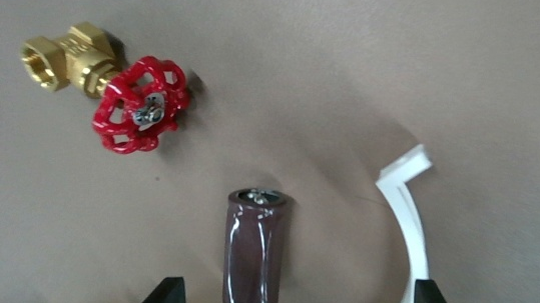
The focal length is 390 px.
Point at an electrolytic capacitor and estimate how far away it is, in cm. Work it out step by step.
Pixel: (256, 251)
Edges: (225, 250), (282, 256)
Apparent span = sqrt((282 - 225)**2 + (256 - 250)**2) = 57 px
Real span ~ 3.0 cm
Depth = focal length * real span / apparent span = 390 * 3.0 / 57 = 20.5 cm
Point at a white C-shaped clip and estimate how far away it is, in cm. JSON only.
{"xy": [417, 255], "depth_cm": 17.9}
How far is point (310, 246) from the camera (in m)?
0.21
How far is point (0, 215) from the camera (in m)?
0.24
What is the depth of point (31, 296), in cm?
25.3
